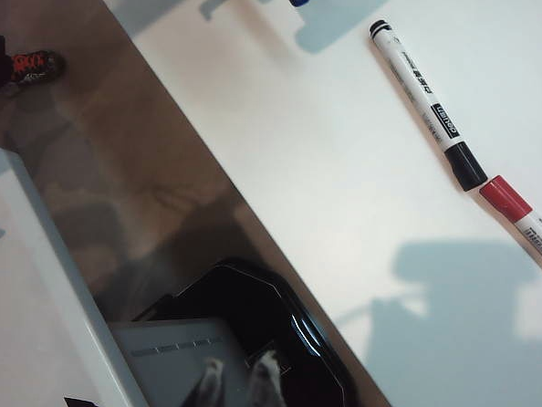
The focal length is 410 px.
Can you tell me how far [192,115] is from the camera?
0.37 m

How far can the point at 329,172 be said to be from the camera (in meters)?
0.32

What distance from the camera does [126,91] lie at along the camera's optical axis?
4.677 ft

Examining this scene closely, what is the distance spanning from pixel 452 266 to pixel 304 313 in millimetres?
758

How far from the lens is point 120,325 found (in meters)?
0.61

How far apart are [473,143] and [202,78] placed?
0.23 meters

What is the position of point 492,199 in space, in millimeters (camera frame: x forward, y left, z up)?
(276, -148, 3)

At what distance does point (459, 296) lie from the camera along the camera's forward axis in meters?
0.28

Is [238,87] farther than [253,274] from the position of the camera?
No

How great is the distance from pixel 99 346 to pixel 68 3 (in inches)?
62.94

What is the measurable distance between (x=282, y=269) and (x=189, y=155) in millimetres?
475

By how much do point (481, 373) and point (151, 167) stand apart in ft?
4.00

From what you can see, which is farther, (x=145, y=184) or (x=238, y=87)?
(x=145, y=184)

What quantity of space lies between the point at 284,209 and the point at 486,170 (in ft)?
0.49

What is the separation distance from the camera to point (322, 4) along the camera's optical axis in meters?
0.35

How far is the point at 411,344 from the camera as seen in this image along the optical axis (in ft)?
0.94

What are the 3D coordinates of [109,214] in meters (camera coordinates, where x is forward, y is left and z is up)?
(1.371, 0.526, -0.037)

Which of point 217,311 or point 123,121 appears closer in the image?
point 217,311

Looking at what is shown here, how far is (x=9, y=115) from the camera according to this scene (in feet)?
5.18

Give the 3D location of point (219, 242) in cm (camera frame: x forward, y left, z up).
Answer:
(123.2, 15.3, -11.5)

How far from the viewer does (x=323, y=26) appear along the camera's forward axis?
344 mm

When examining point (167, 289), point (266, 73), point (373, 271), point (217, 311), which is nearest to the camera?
point (373, 271)

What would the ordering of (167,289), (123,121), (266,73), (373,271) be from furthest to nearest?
(123,121) → (167,289) → (266,73) → (373,271)
